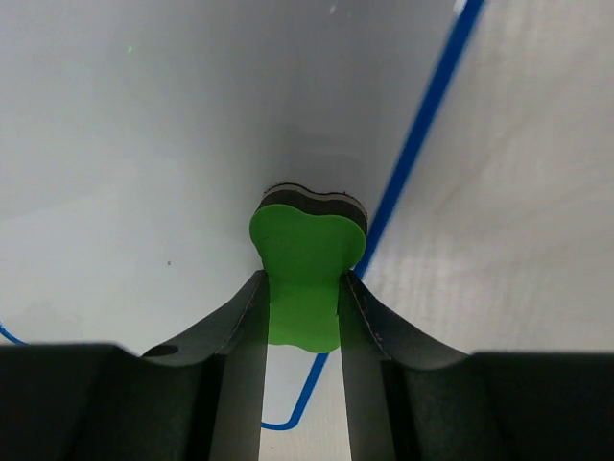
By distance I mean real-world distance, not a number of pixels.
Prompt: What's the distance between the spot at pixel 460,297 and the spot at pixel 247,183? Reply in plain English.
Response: Straight-line distance, the spot at pixel 460,297 to the spot at pixel 247,183: 9.8 cm.

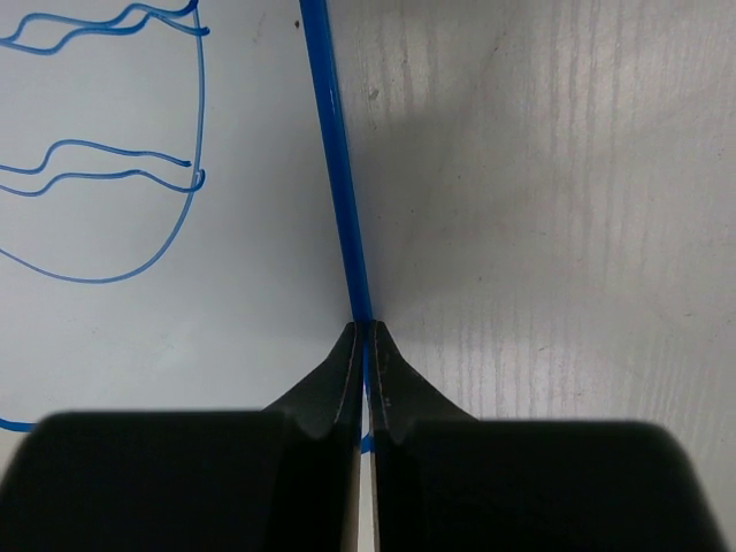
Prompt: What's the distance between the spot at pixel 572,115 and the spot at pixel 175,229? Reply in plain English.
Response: Straight-line distance, the spot at pixel 572,115 to the spot at pixel 175,229: 12.5 cm.

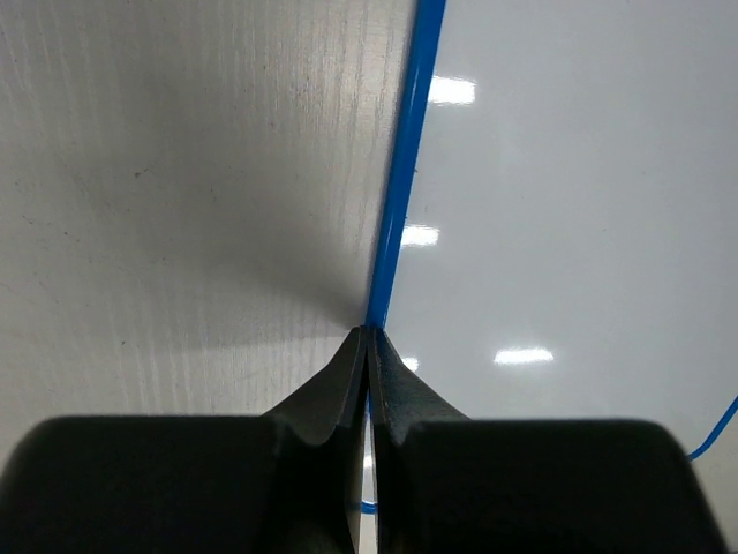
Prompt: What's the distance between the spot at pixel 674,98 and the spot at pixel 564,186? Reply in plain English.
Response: Straight-line distance, the spot at pixel 674,98 to the spot at pixel 564,186: 4.1 cm.

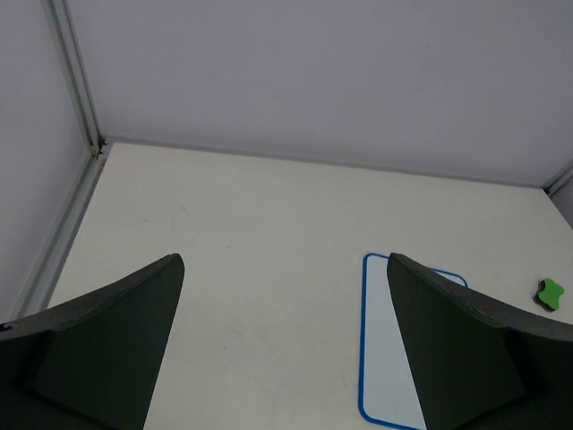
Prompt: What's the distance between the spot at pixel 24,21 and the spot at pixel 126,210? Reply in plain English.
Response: Straight-line distance, the spot at pixel 24,21 to the spot at pixel 126,210: 32.2 cm.

